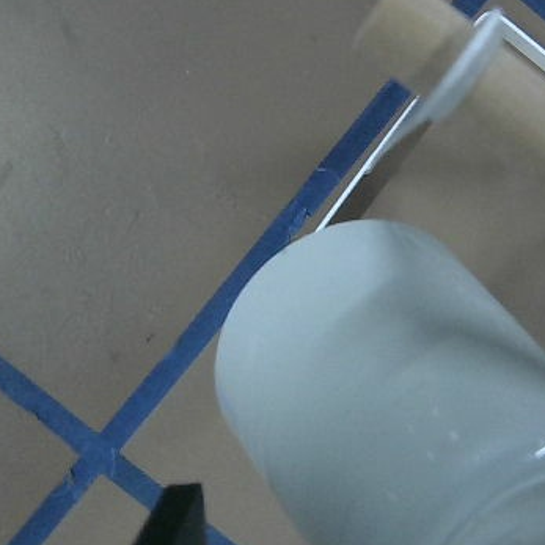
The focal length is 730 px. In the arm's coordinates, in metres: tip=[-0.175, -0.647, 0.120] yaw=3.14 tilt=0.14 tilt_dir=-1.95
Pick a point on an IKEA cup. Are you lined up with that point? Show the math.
IKEA cup: pixel (413, 438)
Going straight down, the gripper lands at: (422, 502)
Error right in the image ~ -0.005 m
Error up in the image ~ 0.022 m
Image right, in the arm's axes = (cos(yaw), sin(yaw)) = (cos(3.14), sin(3.14)) = (-1.000, 0.002)
Image up, in the arm's axes = (-sin(yaw), cos(yaw)) = (-0.002, -1.000)
Move = error right * image right + error up * image up = -0.005 * (-1.000, 0.002) + 0.022 * (-0.002, -1.000) = (0.005, -0.022) m
Goal = tip + move = (-0.175, -0.647) + (0.005, -0.022) = (-0.170, -0.669) m
Distance to move = sqrt(0.005**2 + (-0.022)**2) = 0.023 m
Lined up (within 0.02 m)? 0.023 >= 0.02, so no
